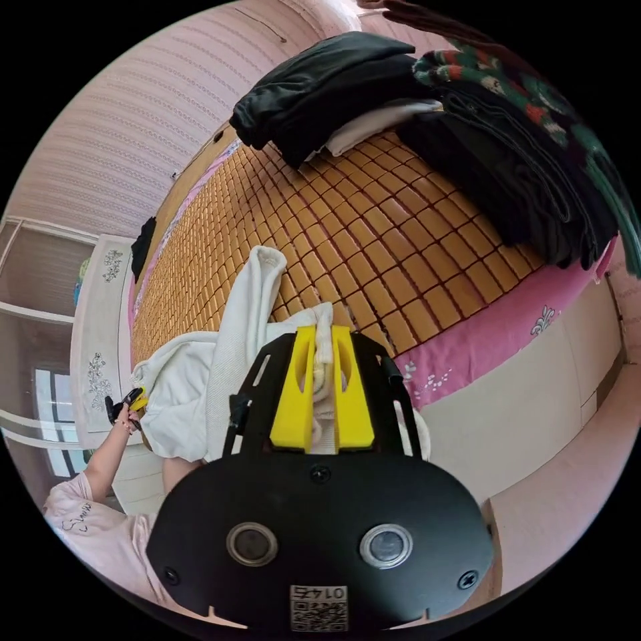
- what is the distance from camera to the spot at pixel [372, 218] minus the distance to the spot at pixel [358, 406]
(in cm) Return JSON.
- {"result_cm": 13.1}
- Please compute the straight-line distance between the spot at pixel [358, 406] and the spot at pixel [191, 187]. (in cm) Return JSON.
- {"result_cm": 114.9}
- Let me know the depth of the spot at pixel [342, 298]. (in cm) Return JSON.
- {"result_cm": 21.4}
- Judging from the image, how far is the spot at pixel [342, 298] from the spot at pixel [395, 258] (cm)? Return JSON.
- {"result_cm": 7.5}
